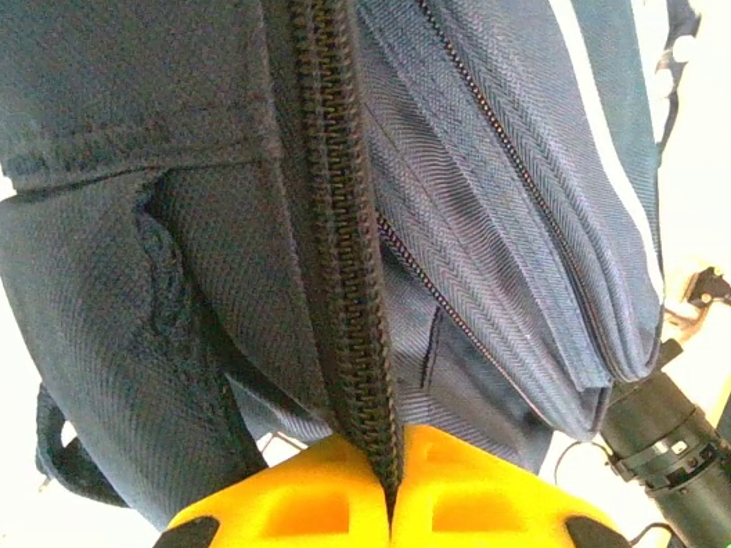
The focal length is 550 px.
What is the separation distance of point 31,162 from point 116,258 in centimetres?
2.1

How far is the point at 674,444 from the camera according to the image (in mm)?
305

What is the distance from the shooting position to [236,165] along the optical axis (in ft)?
0.243

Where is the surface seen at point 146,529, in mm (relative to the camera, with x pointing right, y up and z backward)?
(-108, -126, -273)

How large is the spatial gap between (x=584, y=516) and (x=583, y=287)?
3.17 inches

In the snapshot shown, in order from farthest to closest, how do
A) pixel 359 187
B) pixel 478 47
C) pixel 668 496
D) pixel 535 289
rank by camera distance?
pixel 668 496 → pixel 535 289 → pixel 478 47 → pixel 359 187

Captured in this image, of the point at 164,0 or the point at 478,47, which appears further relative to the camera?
the point at 478,47

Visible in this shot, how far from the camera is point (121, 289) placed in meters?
0.079

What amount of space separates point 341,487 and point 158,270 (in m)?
0.040

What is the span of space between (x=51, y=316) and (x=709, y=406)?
95.7 cm

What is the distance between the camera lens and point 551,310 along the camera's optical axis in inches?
5.29

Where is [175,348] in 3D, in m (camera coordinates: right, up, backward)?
(-0.029, -0.011, -0.083)

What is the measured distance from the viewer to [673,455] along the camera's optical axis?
304 millimetres

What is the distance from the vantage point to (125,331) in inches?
3.18

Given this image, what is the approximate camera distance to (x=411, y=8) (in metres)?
0.091

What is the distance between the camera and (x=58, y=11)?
0.074 metres

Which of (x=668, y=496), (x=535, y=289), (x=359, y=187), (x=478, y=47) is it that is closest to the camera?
(x=359, y=187)

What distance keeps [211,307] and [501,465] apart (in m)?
0.049

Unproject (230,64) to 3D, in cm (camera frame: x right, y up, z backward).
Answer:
(-1.8, 2.7, -7.1)

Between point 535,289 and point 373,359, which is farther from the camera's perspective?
point 535,289

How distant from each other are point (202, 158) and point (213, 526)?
1.82 inches

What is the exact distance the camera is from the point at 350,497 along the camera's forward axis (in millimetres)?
70

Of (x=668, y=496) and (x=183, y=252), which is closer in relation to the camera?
(x=183, y=252)
